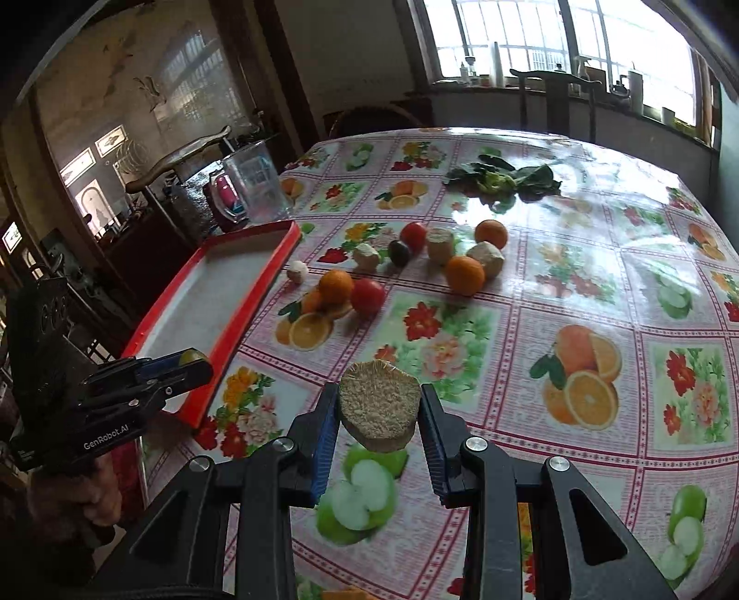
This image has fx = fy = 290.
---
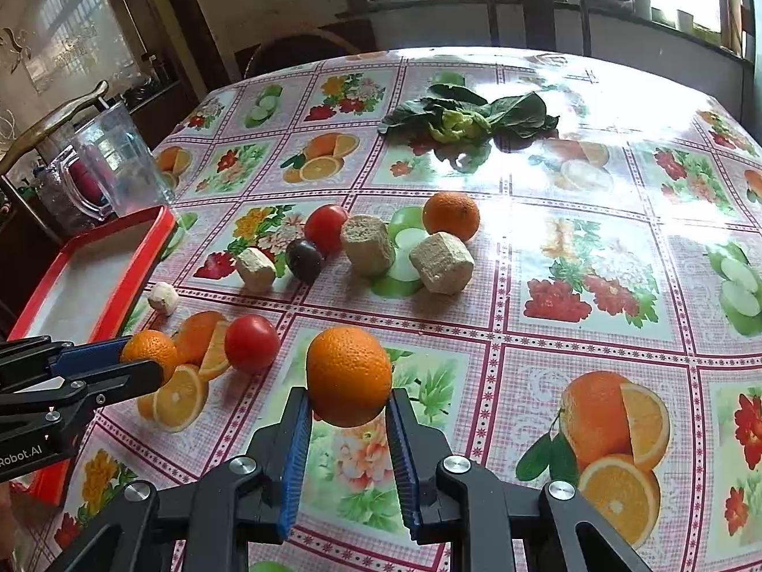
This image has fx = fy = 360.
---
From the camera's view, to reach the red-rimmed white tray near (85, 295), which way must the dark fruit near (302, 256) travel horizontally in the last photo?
Left
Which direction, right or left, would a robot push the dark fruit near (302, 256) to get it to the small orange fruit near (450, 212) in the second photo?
Right
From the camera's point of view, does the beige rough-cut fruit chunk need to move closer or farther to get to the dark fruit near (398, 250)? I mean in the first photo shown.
Farther
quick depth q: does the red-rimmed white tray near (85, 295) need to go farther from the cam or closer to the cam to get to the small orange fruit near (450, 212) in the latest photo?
Closer
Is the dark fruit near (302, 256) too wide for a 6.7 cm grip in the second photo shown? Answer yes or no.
No
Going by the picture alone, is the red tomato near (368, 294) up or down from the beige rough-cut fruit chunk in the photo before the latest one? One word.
Up
